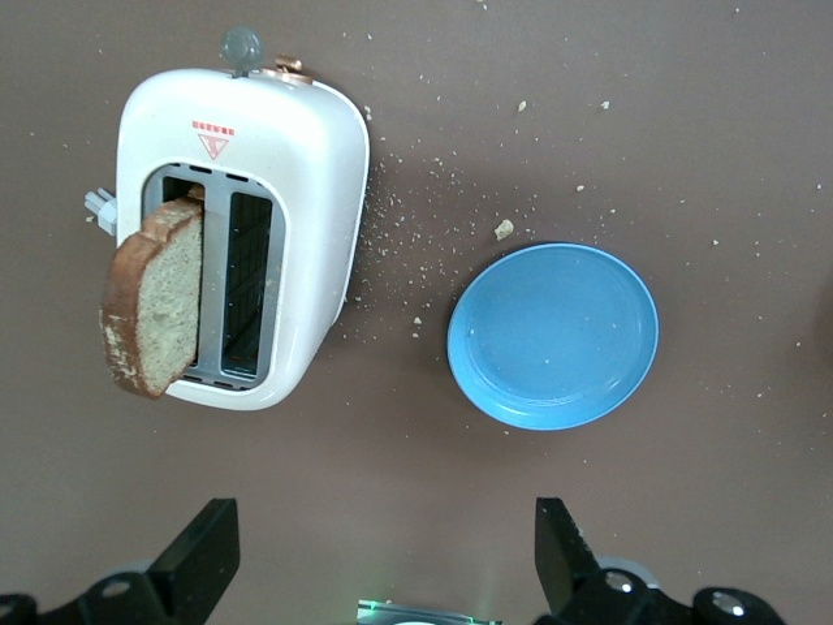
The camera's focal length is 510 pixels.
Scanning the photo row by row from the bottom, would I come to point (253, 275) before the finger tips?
No
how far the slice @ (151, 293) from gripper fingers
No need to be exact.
Roughly 19 centimeters
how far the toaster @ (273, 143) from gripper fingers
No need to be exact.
Roughly 21 centimeters
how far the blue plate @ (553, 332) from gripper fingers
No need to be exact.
Roughly 36 centimeters
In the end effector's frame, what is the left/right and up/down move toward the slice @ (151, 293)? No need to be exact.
Left: 13 centimeters; up: 7 centimeters
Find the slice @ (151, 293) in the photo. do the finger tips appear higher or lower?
Lower
